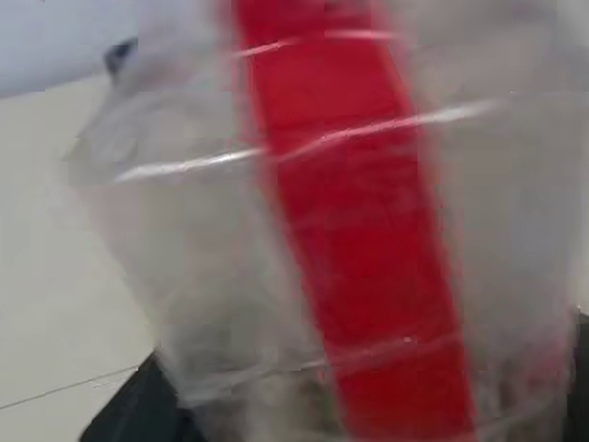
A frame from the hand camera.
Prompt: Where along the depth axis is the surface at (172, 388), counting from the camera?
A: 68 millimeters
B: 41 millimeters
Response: A

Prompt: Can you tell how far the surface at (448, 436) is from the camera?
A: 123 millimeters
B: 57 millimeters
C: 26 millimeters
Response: B

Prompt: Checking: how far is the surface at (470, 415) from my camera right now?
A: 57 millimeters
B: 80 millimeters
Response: A

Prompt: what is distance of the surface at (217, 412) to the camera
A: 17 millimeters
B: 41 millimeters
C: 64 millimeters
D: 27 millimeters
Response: C

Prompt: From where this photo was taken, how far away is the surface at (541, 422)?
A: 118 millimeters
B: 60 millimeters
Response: B

